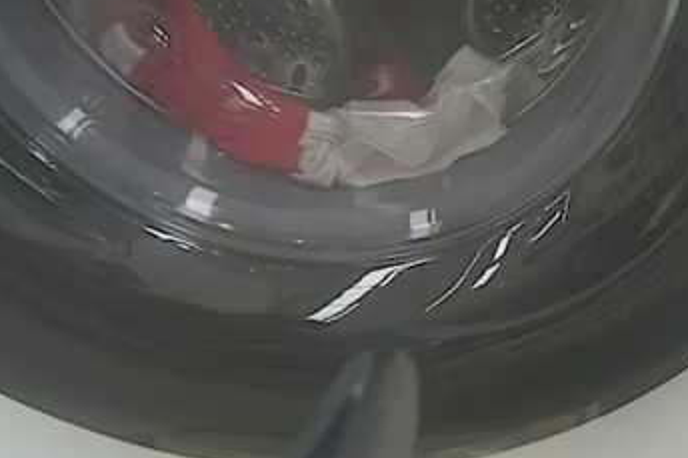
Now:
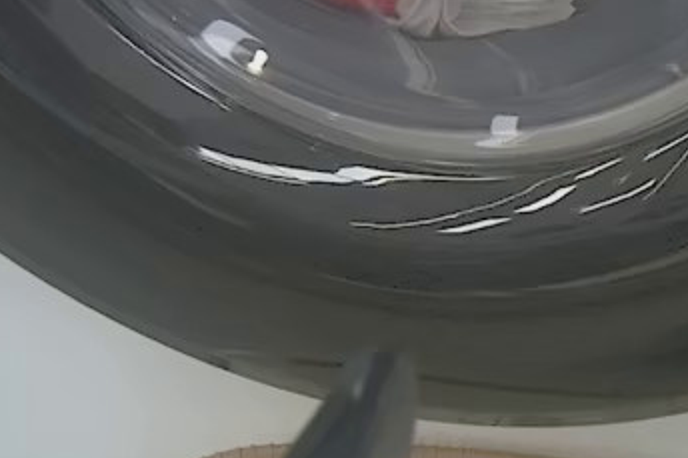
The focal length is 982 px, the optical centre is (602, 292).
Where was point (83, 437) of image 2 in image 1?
out of view
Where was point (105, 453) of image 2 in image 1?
out of view
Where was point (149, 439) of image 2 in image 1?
out of view
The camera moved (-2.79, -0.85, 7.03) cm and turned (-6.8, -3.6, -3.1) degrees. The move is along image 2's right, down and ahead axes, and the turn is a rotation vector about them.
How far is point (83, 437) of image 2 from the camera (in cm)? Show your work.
Match in image 1: out of view, so can't triangulate
Depth by eye ≈ 48.4 cm
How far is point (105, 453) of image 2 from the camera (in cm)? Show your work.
Match in image 1: out of view, so can't triangulate
Depth by eye ≈ 49.3 cm
